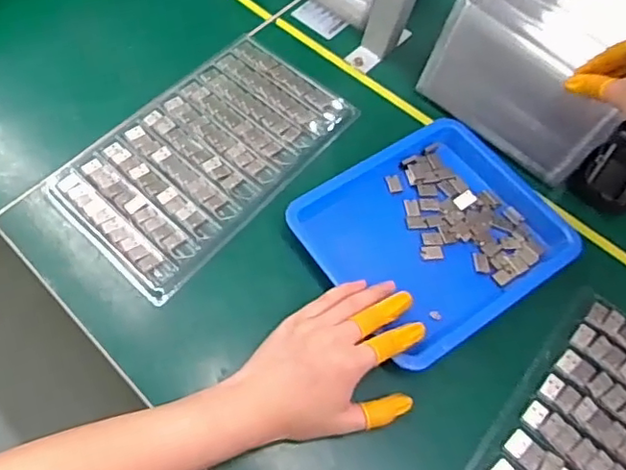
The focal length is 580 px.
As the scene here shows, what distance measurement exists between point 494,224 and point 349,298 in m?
0.18

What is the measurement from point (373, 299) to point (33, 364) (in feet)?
3.13

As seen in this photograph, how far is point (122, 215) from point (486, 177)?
0.35 m

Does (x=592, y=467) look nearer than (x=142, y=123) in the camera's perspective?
Yes

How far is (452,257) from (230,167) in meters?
0.22

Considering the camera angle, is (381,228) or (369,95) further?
(369,95)

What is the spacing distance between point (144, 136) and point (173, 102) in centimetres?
5.5

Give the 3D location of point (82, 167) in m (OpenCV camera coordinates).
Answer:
(-0.226, -0.066, 0.526)

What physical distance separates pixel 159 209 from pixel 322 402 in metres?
0.22

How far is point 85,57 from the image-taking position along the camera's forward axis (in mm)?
779

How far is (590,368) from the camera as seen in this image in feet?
1.74

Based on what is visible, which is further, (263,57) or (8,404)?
(8,404)

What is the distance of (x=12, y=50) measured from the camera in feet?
2.33

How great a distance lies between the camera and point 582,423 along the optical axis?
1.691ft

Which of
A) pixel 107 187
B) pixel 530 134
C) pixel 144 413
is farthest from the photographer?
pixel 530 134

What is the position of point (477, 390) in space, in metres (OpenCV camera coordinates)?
(0.130, 0.126, 0.540)

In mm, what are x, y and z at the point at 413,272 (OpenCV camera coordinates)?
(83, 29, 549)

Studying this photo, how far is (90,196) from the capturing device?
51.8cm

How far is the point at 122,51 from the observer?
0.79m

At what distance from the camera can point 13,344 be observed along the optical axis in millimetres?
1161

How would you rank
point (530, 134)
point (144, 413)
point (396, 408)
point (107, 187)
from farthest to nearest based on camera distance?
point (530, 134) → point (107, 187) → point (396, 408) → point (144, 413)

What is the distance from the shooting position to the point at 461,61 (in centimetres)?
59.5

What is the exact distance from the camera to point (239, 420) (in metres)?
0.42
